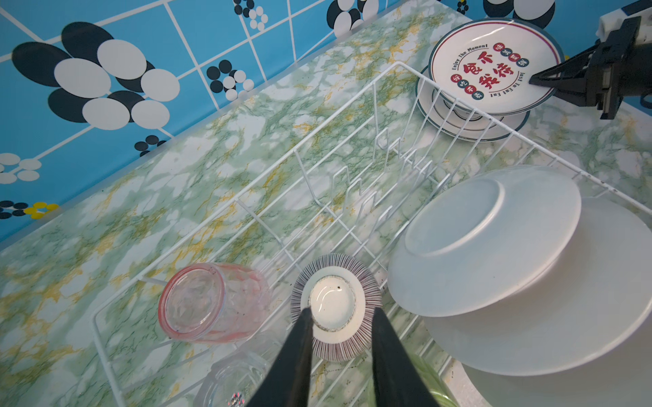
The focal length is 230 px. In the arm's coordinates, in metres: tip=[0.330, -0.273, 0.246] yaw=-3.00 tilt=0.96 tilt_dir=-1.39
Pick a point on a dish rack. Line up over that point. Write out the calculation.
Dish rack: at (340, 195)
Spot straight below the gripper: (346, 320)
Offset right in the picture ≈ -0.007 m
Offset up in the picture ≈ 0.168 m
Picture right, in the arm's axes = (cos(yaw), sin(yaw)) = (cos(-3.00), sin(-3.00)) = (-0.990, -0.141)
Picture up, in the arm's axes = (-sin(yaw), cos(yaw)) = (0.141, -0.990)
Move = offset right * picture right + offset up * picture up = -0.007 * (-0.990, -0.141) + 0.168 * (0.141, -0.990) = (0.031, -0.165) m
New position = tip + move = (0.330, -0.273) + (0.031, -0.165) = (0.361, -0.438) m
Distance to move = sqrt(0.031^2 + (-0.165)^2) = 0.168 m
Lined up before the move (within 0.02 m)? 0.168 >= 0.02, so no
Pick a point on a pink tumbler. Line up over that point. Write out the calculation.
Pink tumbler: at (214, 303)
Spot straight below the gripper: (346, 320)
Offset right in the picture ≈ -0.122 m
Offset up in the picture ≈ 0.013 m
Picture right, in the arm's axes = (cos(yaw), sin(yaw)) = (cos(-3.00), sin(-3.00)) = (-0.990, -0.141)
Picture up, in the arm's axes = (-sin(yaw), cos(yaw)) = (0.141, -0.990)
Move = offset right * picture right + offset up * picture up = -0.122 * (-0.990, -0.141) + 0.013 * (0.141, -0.990) = (0.123, 0.004) m
New position = tip + move = (0.330, -0.273) + (0.123, 0.004) = (0.453, -0.269) m
Distance to move = sqrt(0.123^2 + 0.004^2) = 0.123 m
Lined up before the move (within 0.02 m)? 0.123 >= 0.02, so no
